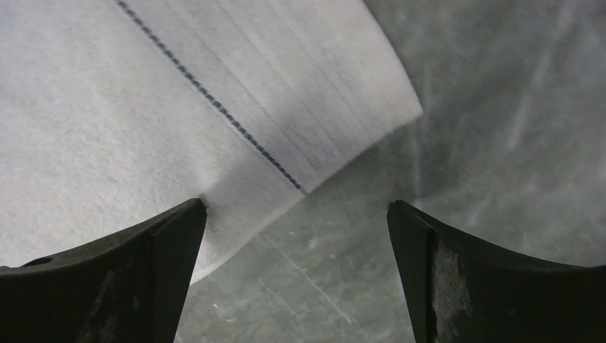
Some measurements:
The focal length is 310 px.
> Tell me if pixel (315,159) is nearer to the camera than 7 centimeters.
No
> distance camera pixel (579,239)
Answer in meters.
0.168 meters
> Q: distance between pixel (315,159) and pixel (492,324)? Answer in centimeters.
9.5 centimeters
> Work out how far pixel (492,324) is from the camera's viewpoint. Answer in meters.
0.066 meters
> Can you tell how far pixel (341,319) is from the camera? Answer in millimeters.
188 millimeters
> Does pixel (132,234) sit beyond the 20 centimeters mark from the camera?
No
